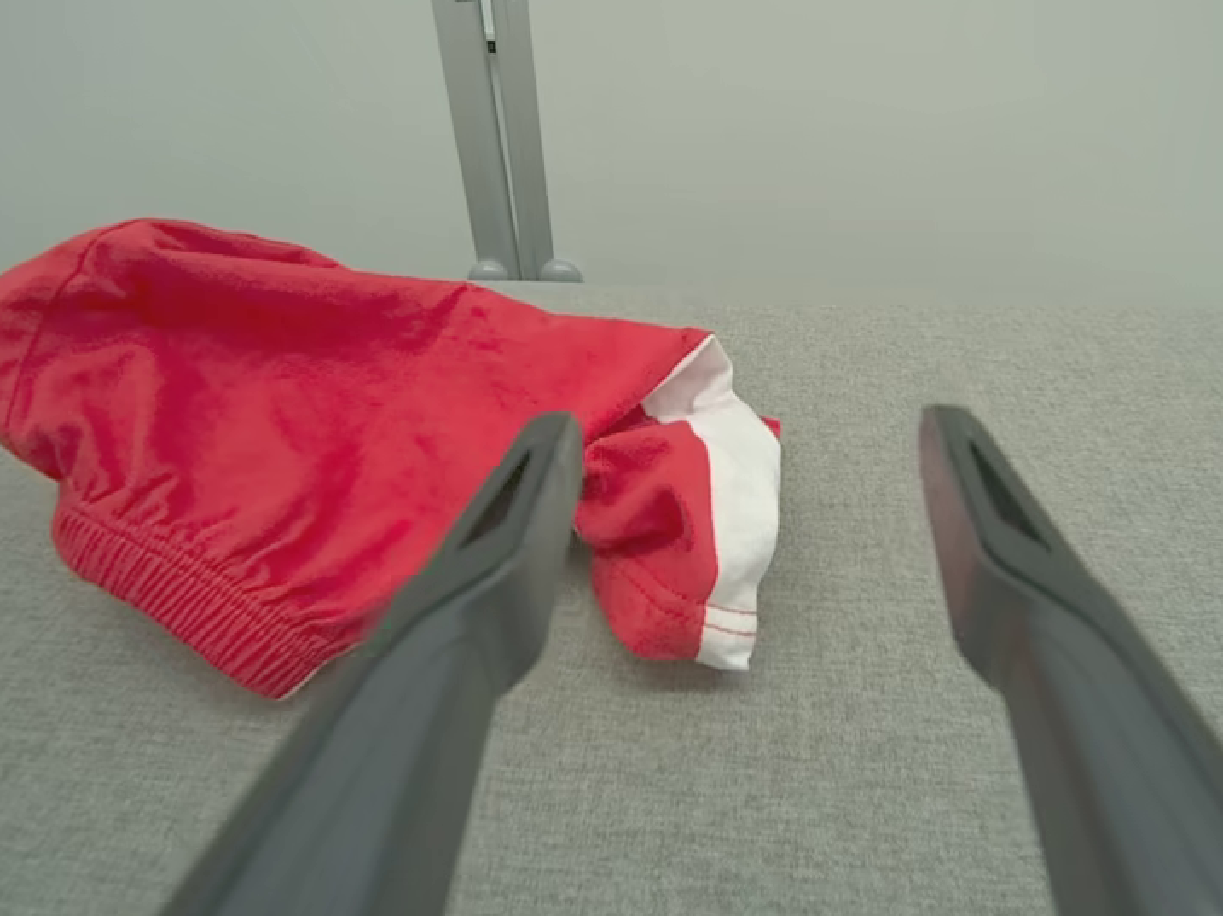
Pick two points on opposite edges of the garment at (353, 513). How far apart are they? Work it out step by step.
Physical size ~ 11.8 cm
Endpoints: (321, 665), (403, 279)
Apparent size = sqrt((403 - 321)**2 + (665 - 279)**2) = 395 px
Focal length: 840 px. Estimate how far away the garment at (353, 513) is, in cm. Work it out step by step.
Distance from the camera = focal length * physical size / apparent size = 840 * 11.8 / 395 = 25.1 cm
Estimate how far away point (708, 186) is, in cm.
75.1
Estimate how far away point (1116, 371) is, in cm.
37.8
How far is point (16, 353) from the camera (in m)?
0.22
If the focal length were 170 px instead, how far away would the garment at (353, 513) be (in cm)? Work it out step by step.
Distance from the camera = focal length * physical size / apparent size = 170 * 11.8 / 395 = 5.1 cm
